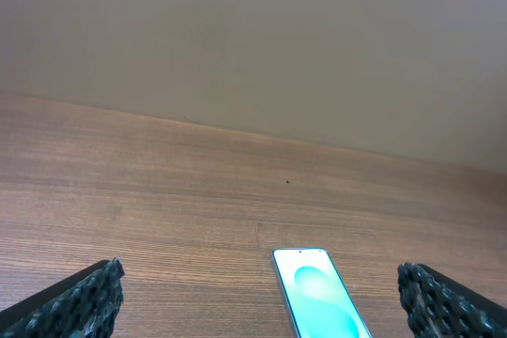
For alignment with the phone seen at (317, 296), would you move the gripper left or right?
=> To reach the phone seen at (317, 296), the hand has to go right.
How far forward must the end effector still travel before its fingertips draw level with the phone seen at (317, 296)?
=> Along where the gripper points, the separation between its tips and the phone seen at (317, 296) is 14.5 centimeters.
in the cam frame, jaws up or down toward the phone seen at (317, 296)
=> In the gripper's camera frame, the direction toward the phone seen at (317, 296) is down.
